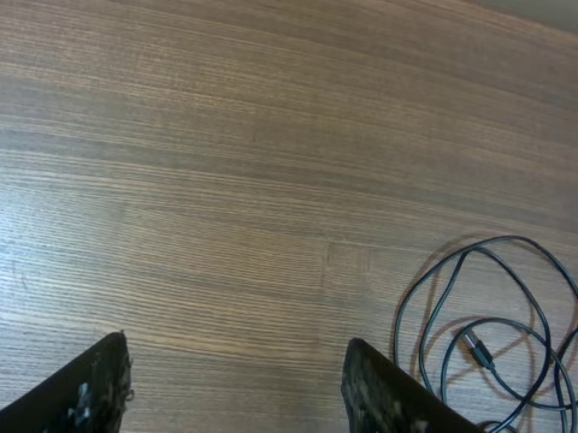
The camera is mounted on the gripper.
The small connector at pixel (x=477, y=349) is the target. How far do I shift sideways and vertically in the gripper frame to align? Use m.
It's 0.198 m to the right and 0.170 m down in the gripper's frame.
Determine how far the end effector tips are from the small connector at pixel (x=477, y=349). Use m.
Looks like 0.313 m.
